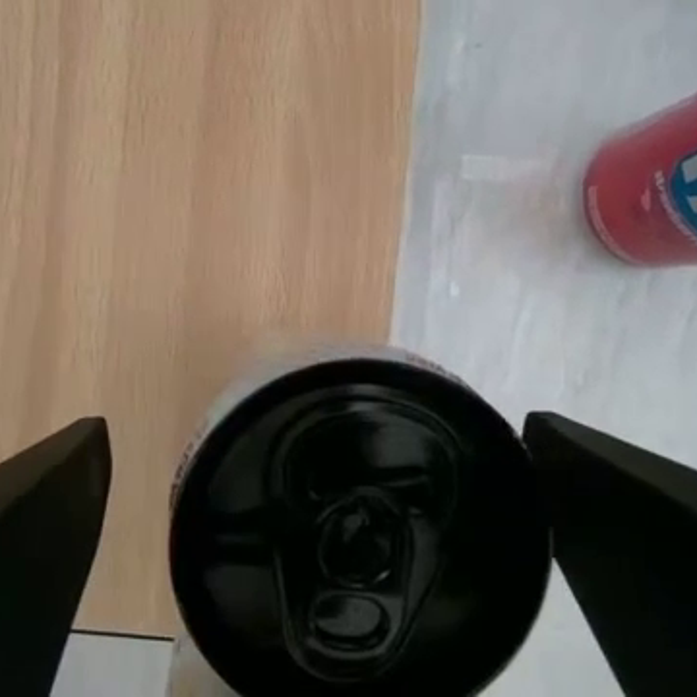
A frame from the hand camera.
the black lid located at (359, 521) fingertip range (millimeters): 21
